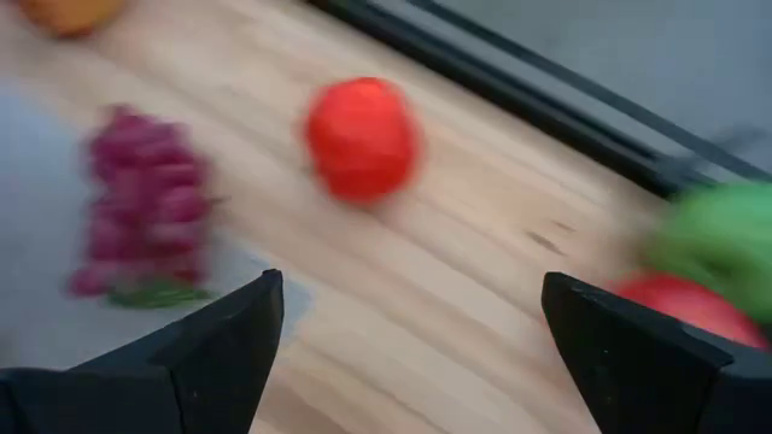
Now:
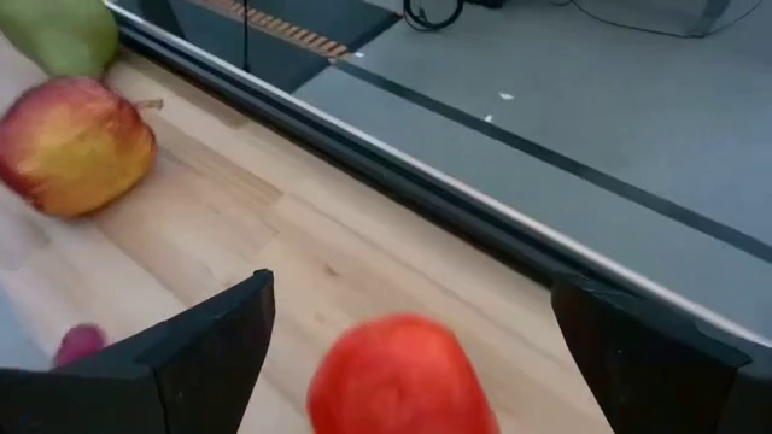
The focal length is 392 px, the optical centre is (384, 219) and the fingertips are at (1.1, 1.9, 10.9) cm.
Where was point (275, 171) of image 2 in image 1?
[244, 0]
